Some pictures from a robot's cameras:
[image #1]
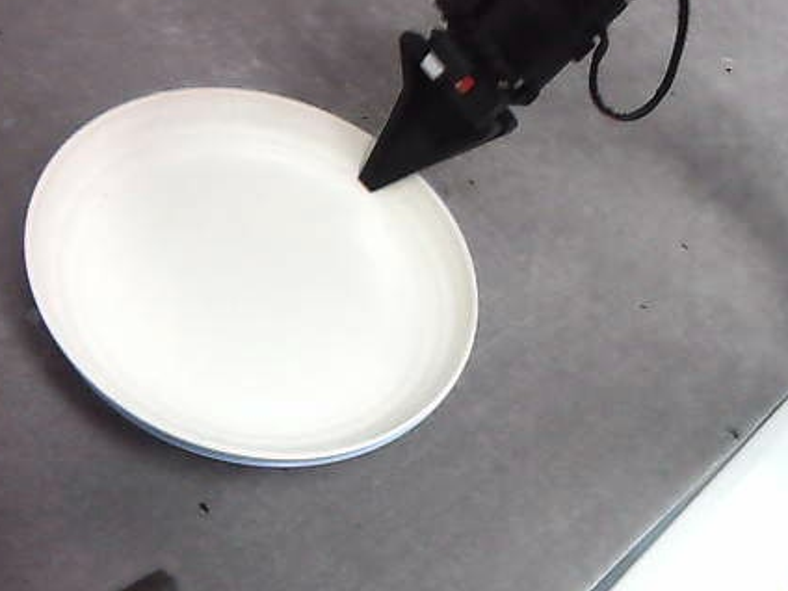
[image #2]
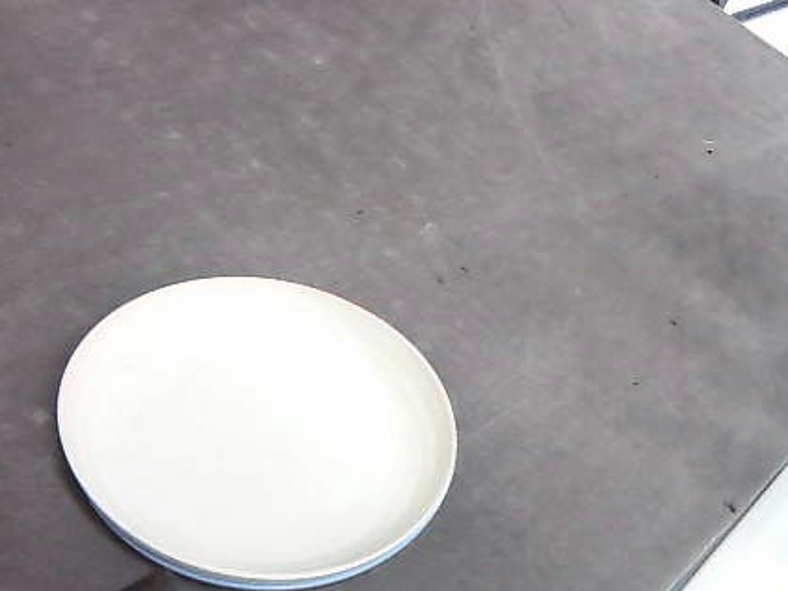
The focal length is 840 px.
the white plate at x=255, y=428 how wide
0.210 meters
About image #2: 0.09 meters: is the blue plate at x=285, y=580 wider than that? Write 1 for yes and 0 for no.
1
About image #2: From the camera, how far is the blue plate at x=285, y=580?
0.412 meters
